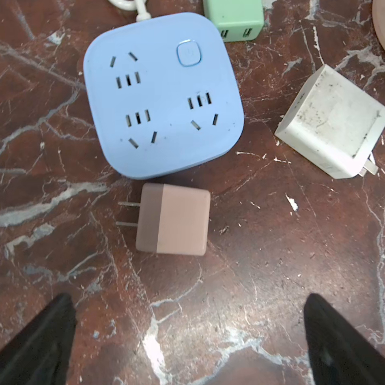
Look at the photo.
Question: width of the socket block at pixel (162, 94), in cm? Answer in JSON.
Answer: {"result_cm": 9.8}

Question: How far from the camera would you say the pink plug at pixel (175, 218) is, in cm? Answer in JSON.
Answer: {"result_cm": 17.7}

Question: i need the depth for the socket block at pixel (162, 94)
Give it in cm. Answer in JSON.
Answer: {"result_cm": 18.2}

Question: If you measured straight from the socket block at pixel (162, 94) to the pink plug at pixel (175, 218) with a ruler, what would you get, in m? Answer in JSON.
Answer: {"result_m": 0.077}

